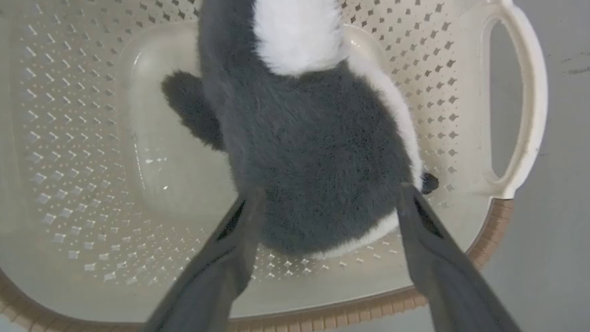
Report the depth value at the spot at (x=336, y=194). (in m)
0.194

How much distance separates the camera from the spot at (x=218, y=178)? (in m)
0.315

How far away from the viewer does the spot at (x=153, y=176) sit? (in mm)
312

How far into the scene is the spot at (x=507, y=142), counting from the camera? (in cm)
33.0

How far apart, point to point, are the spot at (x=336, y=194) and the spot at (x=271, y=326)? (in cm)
8.0

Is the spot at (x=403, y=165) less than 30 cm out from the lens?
Yep.

